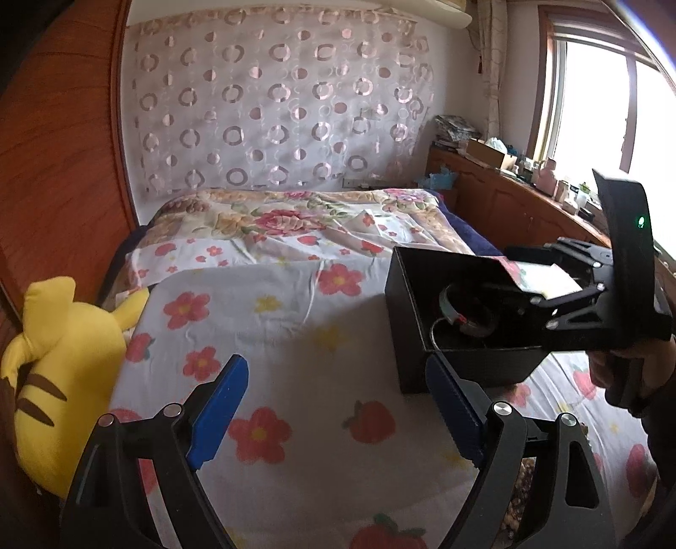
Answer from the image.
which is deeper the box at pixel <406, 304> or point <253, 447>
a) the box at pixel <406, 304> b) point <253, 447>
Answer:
a
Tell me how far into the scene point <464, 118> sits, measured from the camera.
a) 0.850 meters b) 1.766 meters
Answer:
b
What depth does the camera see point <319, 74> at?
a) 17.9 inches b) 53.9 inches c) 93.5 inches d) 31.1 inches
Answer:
b
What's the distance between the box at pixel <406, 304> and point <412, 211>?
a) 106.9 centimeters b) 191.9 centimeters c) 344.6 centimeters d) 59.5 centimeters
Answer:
a
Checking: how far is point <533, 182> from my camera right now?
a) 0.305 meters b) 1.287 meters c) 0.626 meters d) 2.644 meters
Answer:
b
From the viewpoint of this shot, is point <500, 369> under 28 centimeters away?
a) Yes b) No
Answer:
a
